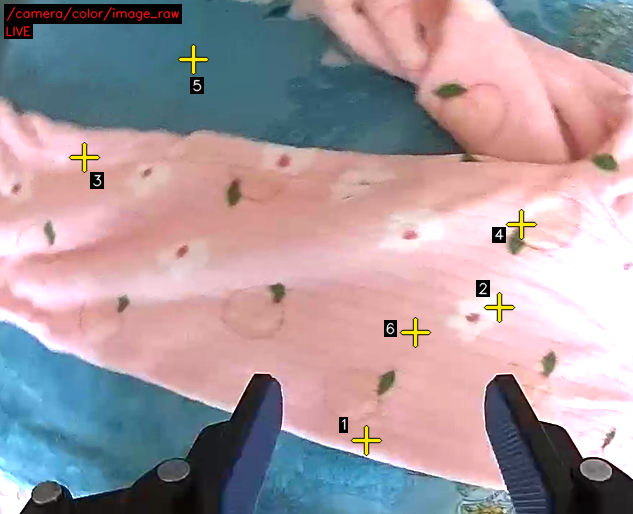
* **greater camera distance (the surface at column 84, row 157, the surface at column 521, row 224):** the surface at column 84, row 157
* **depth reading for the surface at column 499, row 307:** 27.5 centimeters
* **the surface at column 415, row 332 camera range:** 28.7 centimeters
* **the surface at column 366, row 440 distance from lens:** 29.9 centimeters
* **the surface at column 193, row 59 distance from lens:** 30.2 centimeters
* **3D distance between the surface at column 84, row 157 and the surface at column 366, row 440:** 29.8 centimeters
